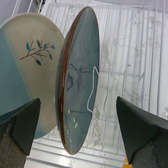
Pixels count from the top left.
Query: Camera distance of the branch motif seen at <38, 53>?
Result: 0.228 metres
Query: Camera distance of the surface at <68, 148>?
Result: 0.161 metres
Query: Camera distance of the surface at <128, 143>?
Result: 0.113 metres
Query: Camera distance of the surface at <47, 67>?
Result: 0.249 metres
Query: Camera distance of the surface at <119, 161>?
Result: 0.293 metres
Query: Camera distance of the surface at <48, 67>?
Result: 0.252 metres
